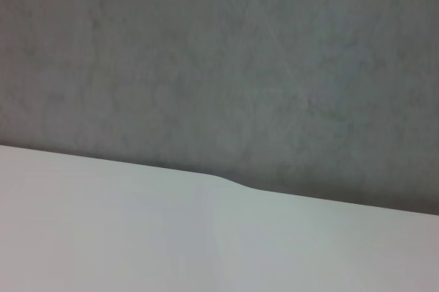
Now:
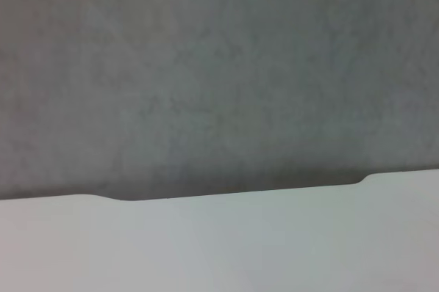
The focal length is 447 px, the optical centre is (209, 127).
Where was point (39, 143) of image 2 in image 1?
[185, 120]
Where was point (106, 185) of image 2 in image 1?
[233, 172]
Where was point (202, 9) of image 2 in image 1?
[354, 19]
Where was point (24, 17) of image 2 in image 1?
[200, 6]
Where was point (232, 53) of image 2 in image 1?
[375, 66]
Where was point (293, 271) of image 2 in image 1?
[422, 278]
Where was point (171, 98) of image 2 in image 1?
[308, 100]
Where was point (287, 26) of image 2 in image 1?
[433, 47]
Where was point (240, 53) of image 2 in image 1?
[383, 67]
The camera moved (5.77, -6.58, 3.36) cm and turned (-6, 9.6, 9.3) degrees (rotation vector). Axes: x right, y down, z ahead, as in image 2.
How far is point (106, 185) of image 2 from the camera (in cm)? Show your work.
Same point in image 1: (233, 172)
Lens distortion: small
With the camera's turn undone = (233, 172) rotated by (6, -9.6, -9.3) degrees = (161, 127)
Shift in y = 127 − 185 = -58 px
Pixels from centre = 127 − 127 = 0 px
Depth = (focal length × move down − pixels from centre × move ahead) ÷ shift = (447 × (-6.58) − 0 × 3.36) ÷ (-58) = (-2941.26 − 0) ÷ (-58) = -2941.26 ÷ (-58) = 50.7 cm
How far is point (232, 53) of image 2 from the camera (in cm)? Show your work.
Same point in image 1: (375, 66)
Lens distortion: small
With the camera's turn undone = (375, 66) rotated by (6, -9.6, -9.3) degrees = (282, 2)
Shift in y = 2 − 53 = -51 px
Pixels from centre = 2 − 127 = -125 px
Depth = (focal length × move down − pixels from centre × move ahead) ÷ shift = (447 × (-6.58) − (-125) × 3.36) ÷ (-51) = (-2941.26 − (-420)) ÷ (-51) = -2521.26 ÷ (-51) = 49.4 cm
